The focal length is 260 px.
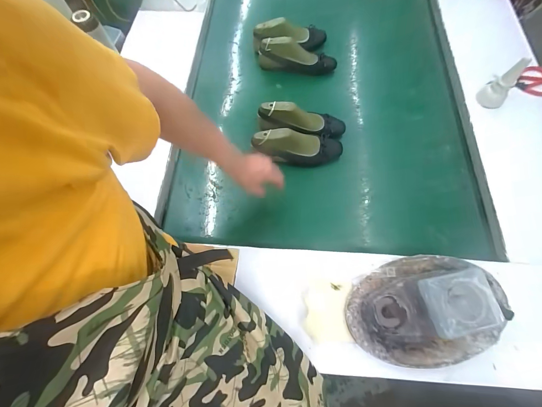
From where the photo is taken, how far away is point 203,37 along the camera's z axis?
39.44 inches

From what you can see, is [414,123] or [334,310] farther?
[414,123]

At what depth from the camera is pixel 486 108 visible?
77.2cm

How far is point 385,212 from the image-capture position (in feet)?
2.304

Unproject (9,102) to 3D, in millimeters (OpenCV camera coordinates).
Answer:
(-144, -56, 144)

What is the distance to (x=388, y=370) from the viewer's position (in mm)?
510

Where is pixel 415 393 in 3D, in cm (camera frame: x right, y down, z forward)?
(64.8, 84.9, 117.2)

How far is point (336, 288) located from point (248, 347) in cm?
22.5

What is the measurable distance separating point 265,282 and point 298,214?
0.640 ft

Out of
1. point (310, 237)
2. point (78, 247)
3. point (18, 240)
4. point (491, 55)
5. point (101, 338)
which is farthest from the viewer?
point (491, 55)

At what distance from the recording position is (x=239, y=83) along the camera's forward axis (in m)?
0.894

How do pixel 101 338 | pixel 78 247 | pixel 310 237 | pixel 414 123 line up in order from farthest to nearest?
pixel 414 123 → pixel 310 237 → pixel 101 338 → pixel 78 247

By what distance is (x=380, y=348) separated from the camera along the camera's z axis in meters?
0.519

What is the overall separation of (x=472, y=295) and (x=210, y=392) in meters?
0.471

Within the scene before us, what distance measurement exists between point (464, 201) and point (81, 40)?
0.839 metres

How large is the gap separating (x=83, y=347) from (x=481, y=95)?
1.051 meters

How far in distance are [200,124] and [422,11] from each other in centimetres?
109.2

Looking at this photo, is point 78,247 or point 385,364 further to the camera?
point 385,364

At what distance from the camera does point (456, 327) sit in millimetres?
440

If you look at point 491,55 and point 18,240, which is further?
point 491,55

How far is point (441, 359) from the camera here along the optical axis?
0.509 meters

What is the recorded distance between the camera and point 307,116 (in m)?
0.742

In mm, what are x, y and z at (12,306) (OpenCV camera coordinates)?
(-149, 59, 151)
